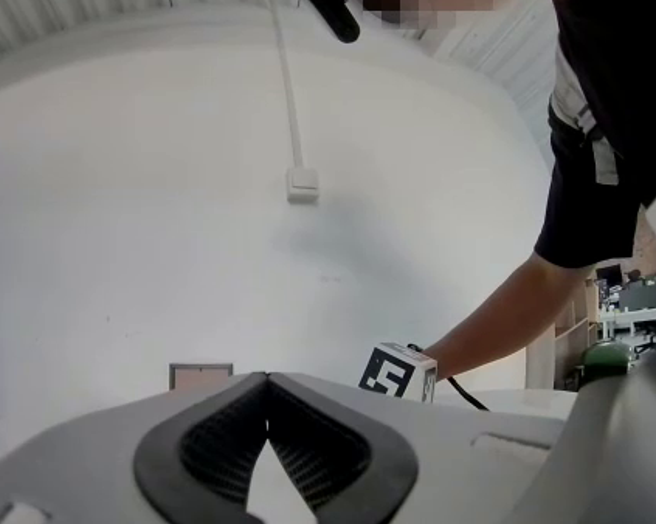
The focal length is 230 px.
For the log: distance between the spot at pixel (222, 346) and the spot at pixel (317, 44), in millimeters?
Roughly 1449 mm in a straight line.
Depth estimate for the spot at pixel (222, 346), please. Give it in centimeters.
It's roughly 53.9 cm from the lens.
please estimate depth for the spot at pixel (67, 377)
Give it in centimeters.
Approximately 34.8 cm.
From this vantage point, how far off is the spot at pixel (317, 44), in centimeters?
Somewhere near 96.7 cm.
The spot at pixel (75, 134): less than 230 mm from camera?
nope
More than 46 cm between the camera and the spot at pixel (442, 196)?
yep
